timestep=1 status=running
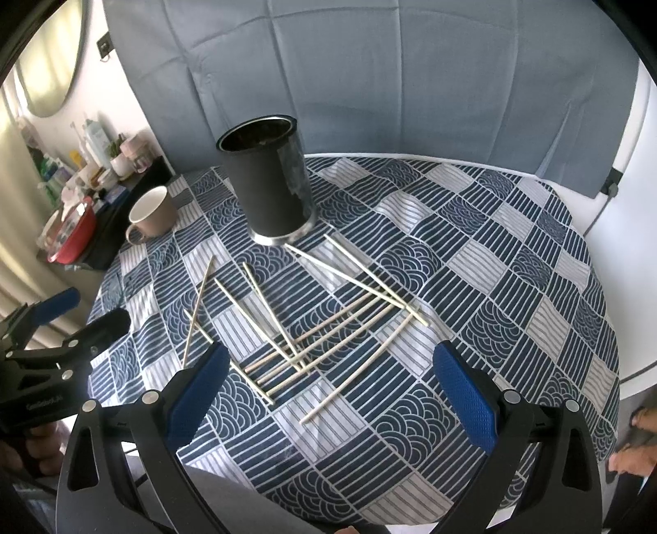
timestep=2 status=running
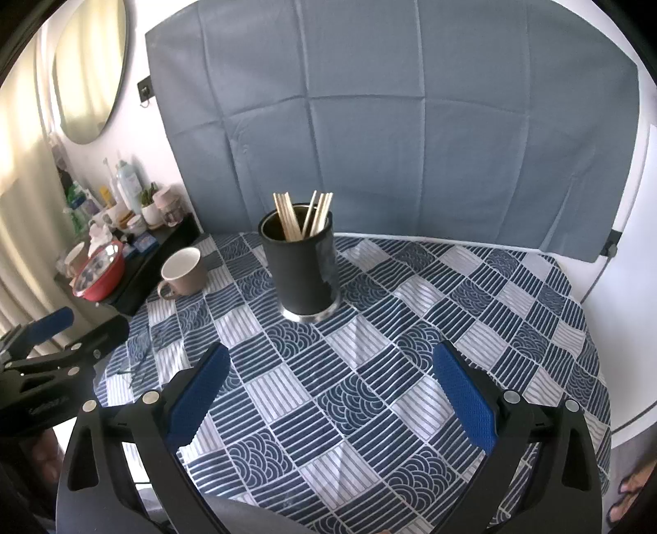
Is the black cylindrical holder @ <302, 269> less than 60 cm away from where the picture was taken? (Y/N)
Y.
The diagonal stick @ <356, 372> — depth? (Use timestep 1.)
The diagonal stick @ <356, 372> sits about 26.2 cm away.
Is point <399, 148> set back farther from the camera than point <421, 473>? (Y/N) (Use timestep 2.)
Y.
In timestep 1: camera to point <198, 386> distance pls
That's 8.1 cm.
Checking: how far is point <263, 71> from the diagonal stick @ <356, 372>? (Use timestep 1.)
It's about 50.4 cm.
